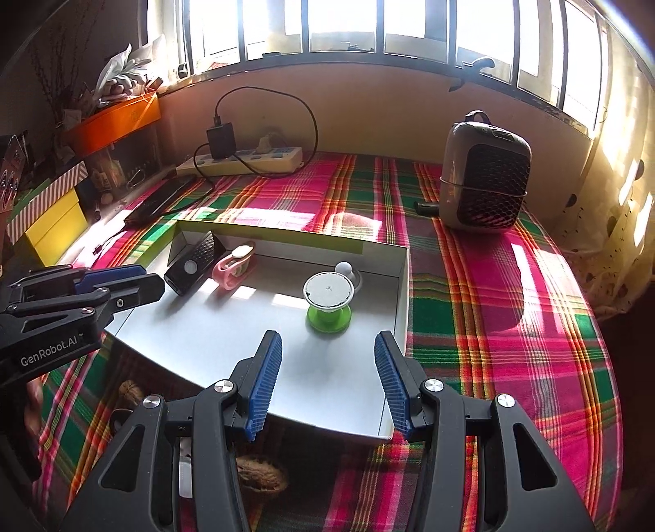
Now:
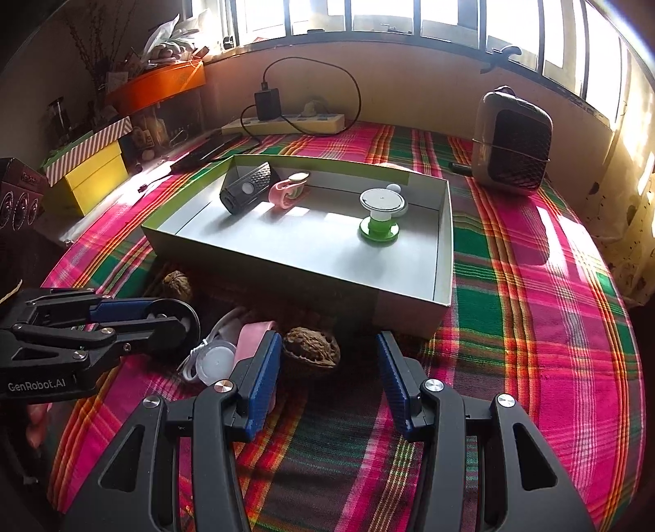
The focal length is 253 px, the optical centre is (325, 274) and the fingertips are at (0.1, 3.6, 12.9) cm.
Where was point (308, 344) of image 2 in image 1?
[253, 476]
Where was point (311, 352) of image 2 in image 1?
[257, 482]
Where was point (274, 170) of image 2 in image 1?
[218, 241]
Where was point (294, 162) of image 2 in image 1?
[238, 230]
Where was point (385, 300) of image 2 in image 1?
[329, 433]
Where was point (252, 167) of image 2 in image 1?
[197, 236]
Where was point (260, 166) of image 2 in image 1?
[203, 237]
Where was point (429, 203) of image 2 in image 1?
[388, 271]
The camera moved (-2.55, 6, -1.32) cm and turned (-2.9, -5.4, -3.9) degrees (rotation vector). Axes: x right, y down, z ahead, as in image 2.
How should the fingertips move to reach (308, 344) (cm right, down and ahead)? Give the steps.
In image 1: (253, 476)
Lens distortion: too large to triangulate
Depth ≈ 11.4 cm
Right of the camera = (x - centre x) * depth / focal length = (308 - 325) * 11.4 / 253 = -0.8 cm
Down from the camera = (y - centre y) * depth / focal length = (344 - 274) * 11.4 / 253 = 3.2 cm
From the fingertips = (right, down, depth) - fingertips = (-0.8, 3.2, 11.4) - (0.1, 3.6, 12.9) = (-0.9, -0.4, -1.5) cm
Between the fingers? yes
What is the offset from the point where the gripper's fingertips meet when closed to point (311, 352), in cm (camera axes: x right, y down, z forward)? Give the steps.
In image 1: (257, 482)
Lens distortion: too large to triangulate
Depth ≈ 11.2 cm
Right of the camera ≈ -0.7 cm
Down from the camera ≈ 3.6 cm
From the fingertips = (right, down, depth) - fingertips = (-0.7, 3.6, 11.2) - (0.1, 3.6, 12.9) = (-0.8, 0.0, -1.7) cm
Between the fingers? yes
